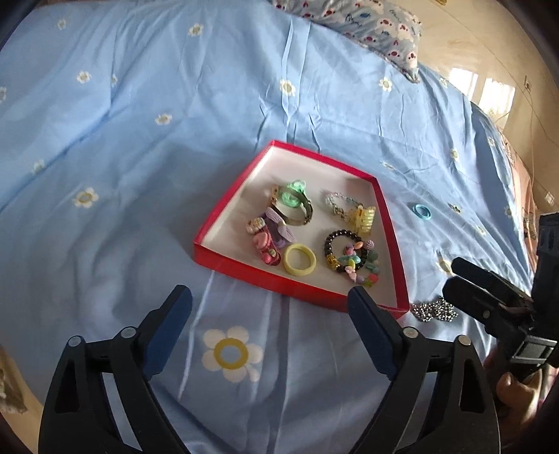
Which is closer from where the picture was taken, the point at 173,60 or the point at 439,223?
the point at 439,223

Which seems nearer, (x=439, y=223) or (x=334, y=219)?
(x=334, y=219)

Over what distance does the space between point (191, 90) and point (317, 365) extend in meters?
0.616

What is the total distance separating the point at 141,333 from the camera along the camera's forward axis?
0.215ft

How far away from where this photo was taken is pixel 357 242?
0.241 metres

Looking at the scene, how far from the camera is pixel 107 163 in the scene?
1.013ft

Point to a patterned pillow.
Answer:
(377, 24)

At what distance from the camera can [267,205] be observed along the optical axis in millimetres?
268

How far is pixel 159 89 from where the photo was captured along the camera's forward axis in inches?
17.62

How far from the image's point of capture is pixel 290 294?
0.592ft

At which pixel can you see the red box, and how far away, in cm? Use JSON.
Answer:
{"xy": [300, 286], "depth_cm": 16.8}

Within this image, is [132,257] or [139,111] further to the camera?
[139,111]

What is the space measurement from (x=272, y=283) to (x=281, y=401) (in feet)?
0.320

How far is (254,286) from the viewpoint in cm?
18.8

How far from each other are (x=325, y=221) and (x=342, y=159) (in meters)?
0.209

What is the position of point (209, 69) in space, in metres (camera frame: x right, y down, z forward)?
(-0.158, -0.421, 0.435)

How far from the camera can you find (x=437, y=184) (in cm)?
46.9

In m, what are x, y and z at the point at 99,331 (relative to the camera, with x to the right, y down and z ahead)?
(-0.158, 0.094, 0.135)

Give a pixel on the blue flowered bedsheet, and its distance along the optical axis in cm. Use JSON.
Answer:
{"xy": [139, 139], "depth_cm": 38.1}

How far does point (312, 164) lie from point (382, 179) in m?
0.153
